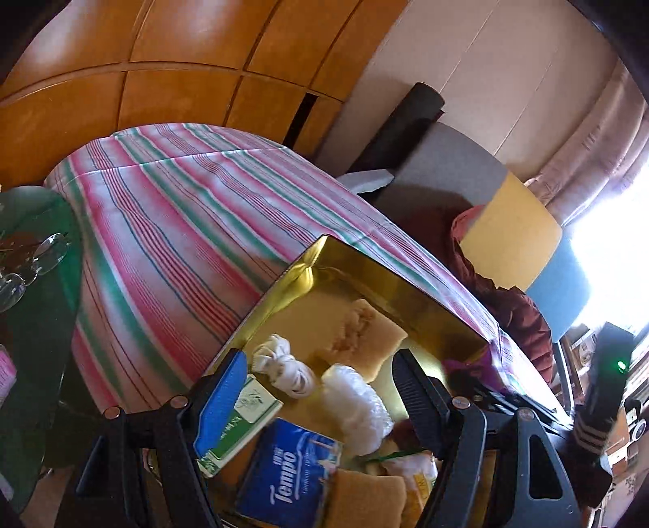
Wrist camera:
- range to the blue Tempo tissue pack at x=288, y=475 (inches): 4.5
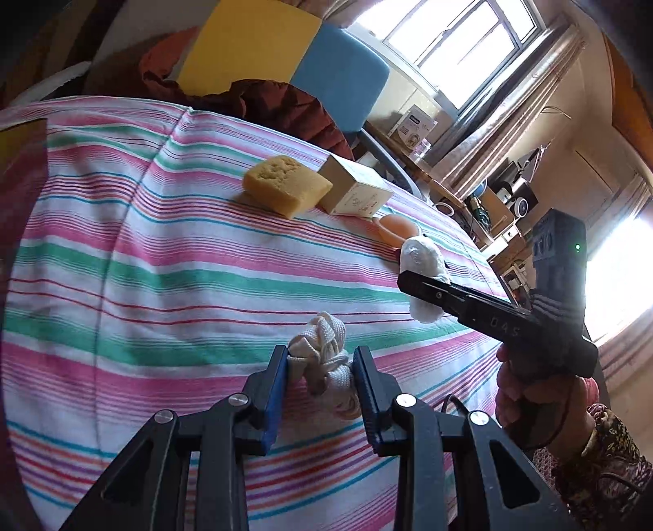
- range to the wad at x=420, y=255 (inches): 7.7
